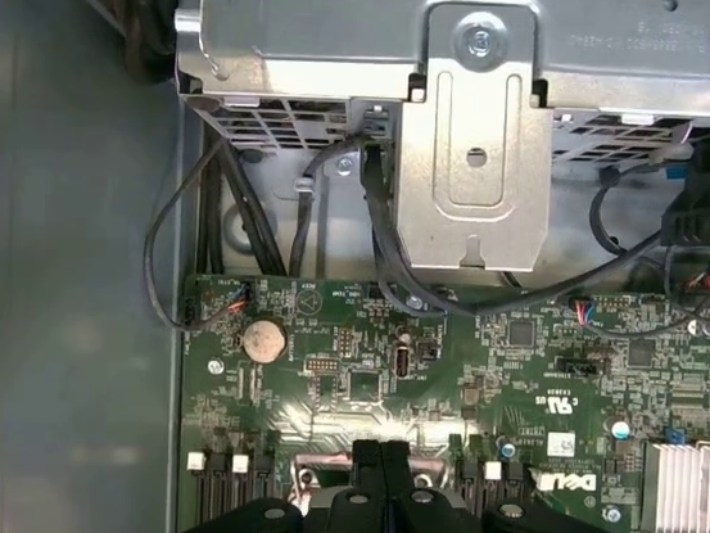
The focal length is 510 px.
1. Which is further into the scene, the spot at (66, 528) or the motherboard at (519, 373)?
motherboard at (519, 373)
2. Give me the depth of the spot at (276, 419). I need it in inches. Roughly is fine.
10
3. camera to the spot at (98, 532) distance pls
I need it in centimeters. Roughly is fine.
17
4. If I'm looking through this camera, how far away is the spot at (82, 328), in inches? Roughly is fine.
6
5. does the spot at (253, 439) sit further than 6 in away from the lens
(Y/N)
Y
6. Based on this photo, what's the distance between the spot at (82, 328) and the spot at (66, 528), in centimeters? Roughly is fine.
6
